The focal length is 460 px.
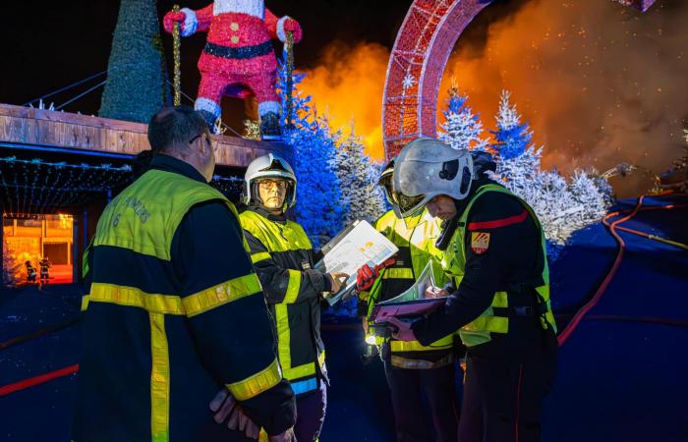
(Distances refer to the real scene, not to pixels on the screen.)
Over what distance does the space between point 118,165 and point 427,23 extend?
38.5ft

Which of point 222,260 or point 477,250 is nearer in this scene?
point 222,260

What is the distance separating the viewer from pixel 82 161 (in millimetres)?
7223

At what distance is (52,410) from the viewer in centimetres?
488

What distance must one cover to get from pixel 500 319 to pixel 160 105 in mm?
10037

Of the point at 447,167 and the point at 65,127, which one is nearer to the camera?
the point at 447,167

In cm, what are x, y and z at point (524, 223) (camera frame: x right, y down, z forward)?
(100, 1, 256)

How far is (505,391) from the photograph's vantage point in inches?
101

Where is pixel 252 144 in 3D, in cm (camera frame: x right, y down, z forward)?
(-163, -135, 819)

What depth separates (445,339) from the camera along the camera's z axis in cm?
348

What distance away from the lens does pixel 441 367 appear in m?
3.46

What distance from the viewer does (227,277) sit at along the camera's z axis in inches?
62.3

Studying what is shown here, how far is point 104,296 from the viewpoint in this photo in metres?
1.60

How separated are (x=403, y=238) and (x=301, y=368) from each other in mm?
1352

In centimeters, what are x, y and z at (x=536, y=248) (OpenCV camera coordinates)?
(108, 16, 260)

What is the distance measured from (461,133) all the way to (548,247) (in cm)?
487

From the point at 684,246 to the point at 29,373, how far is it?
53.8 feet

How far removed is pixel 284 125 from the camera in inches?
372

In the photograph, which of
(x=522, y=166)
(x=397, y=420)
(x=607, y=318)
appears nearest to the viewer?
(x=397, y=420)

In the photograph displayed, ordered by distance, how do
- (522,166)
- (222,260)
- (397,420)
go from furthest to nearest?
1. (522,166)
2. (397,420)
3. (222,260)

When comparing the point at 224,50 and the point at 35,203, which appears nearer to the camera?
the point at 224,50

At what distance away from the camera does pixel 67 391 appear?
5.49 m

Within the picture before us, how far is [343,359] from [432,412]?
147 inches
